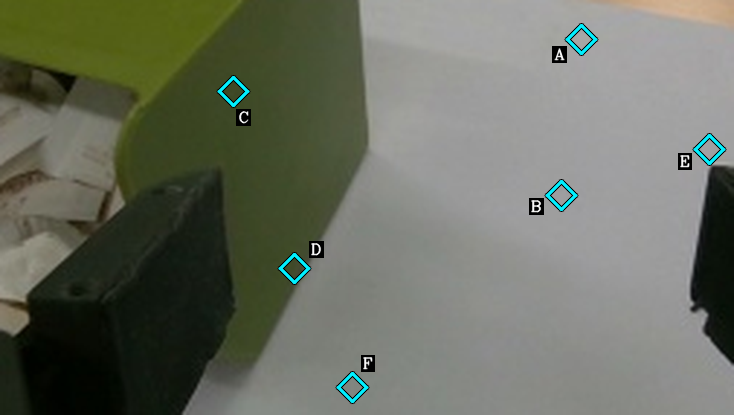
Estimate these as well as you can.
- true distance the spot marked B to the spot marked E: 3.2 inches
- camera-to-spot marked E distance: 11.5 inches
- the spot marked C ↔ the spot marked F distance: 4.6 inches
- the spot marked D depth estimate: 9.8 inches
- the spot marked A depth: 13.9 inches
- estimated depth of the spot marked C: 6.7 inches
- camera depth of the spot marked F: 9.1 inches
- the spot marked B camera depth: 11.0 inches
